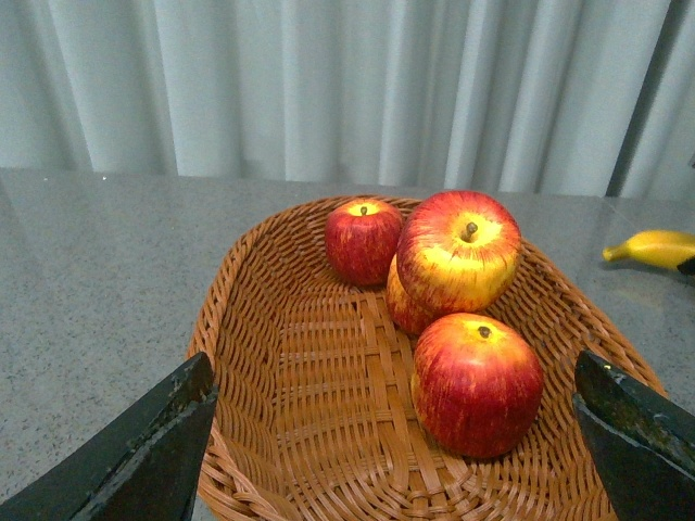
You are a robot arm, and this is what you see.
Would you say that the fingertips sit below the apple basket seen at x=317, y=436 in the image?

no

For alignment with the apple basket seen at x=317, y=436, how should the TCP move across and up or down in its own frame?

2.5 centimeters to the left, 13.6 centimeters down

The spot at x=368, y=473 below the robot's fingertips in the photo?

yes

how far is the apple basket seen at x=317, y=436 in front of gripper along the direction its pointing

8.6 centimeters

